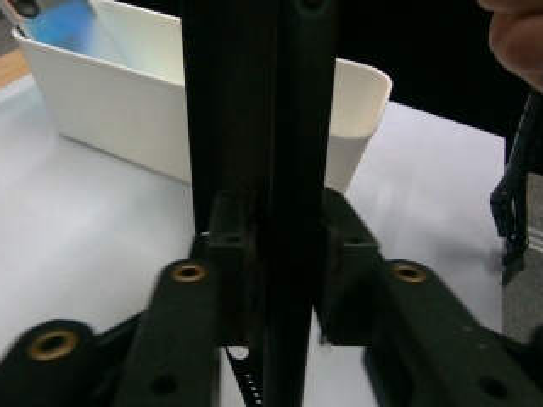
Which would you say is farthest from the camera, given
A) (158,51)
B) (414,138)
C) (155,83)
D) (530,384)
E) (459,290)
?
(414,138)

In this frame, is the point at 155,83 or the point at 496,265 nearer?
the point at 155,83

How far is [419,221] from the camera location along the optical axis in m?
0.310

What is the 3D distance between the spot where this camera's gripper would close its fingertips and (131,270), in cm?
16.6

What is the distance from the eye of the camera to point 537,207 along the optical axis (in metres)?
1.273

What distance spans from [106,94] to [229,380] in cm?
21.4

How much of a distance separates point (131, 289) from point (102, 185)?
10.3cm

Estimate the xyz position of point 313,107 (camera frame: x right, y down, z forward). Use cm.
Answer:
(0.8, -1.8, 7.0)

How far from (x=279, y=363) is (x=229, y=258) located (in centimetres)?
3.1

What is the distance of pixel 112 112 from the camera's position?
0.273m

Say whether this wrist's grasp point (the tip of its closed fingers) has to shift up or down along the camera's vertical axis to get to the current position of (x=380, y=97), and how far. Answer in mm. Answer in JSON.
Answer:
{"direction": "up", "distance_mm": 83}

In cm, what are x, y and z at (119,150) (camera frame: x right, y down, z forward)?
(-12.9, -4.5, 30.2)

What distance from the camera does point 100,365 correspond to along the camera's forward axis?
0.194 ft

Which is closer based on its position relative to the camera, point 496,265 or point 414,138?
point 496,265

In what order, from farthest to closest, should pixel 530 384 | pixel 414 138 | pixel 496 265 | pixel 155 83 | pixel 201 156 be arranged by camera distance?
pixel 414 138 → pixel 496 265 → pixel 155 83 → pixel 201 156 → pixel 530 384

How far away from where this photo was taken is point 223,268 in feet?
0.256

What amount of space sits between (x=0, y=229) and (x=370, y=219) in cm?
28.1

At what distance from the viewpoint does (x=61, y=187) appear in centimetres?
28.6

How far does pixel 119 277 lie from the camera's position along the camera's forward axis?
0.239 metres

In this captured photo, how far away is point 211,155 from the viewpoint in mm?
179

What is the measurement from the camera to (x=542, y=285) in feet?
3.440

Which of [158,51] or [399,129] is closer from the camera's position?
[158,51]

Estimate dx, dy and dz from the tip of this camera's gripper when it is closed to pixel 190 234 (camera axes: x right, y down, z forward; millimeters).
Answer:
(-61, 16, 157)

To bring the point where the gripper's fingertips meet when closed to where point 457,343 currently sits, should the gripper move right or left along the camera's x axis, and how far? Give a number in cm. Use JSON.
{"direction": "right", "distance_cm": 2.7}

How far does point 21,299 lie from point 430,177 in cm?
34.1

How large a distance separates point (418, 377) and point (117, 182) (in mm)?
288

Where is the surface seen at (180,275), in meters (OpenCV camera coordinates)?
(-0.018, 0.014, 0.071)
